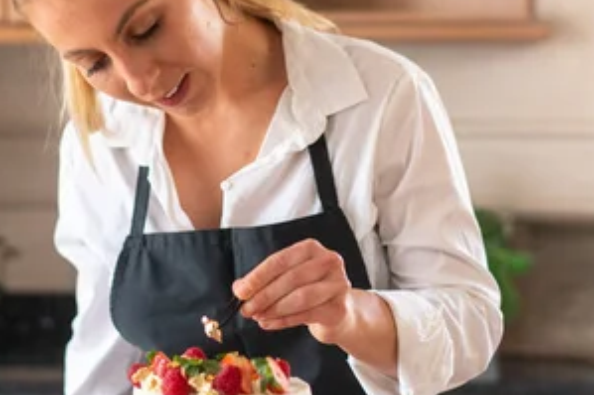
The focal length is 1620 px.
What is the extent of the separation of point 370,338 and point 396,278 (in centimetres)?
20

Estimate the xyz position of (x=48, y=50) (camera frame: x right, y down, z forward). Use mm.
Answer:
(-427, -253, 2777)

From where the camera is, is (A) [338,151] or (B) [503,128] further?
(B) [503,128]

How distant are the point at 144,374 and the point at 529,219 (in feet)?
5.26

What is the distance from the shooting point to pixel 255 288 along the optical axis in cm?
121

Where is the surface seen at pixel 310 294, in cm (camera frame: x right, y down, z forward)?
(1, 7, 122)

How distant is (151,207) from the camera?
1.62m

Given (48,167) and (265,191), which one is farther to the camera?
(48,167)

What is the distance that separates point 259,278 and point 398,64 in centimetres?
43

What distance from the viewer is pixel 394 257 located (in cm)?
152

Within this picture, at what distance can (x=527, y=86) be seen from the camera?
9.54ft

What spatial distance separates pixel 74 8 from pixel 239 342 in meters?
0.39

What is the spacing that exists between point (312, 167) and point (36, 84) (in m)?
1.50

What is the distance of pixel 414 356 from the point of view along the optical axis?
136 centimetres

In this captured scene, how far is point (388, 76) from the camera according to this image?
1.56 metres

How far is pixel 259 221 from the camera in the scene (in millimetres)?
1594

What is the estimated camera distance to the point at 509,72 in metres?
2.91

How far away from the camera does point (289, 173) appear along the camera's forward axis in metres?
1.58

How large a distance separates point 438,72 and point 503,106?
0.13 m

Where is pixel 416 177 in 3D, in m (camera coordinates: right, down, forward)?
(0.11, -0.02, 1.50)

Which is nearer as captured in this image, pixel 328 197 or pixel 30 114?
pixel 328 197
